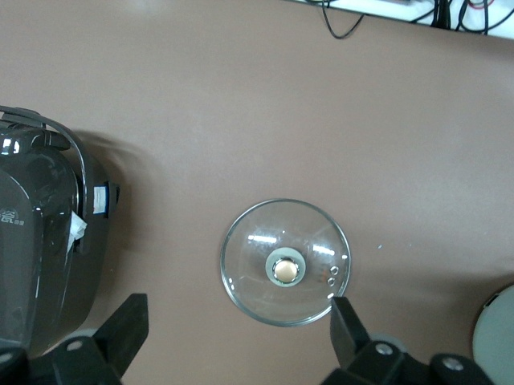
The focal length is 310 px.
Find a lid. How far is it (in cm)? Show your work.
Location: (286, 252)
Endpoints: (221, 262), (349, 262)
Apparent size = 349 − 221 = 128 px
Physical size ≈ 24.0 cm
Depth = focal length × physical size ÷ apparent size = 310 × 24.0 ÷ 128 = 58.1 cm
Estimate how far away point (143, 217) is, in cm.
59.7
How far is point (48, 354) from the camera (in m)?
0.104
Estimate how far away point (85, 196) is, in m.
0.455
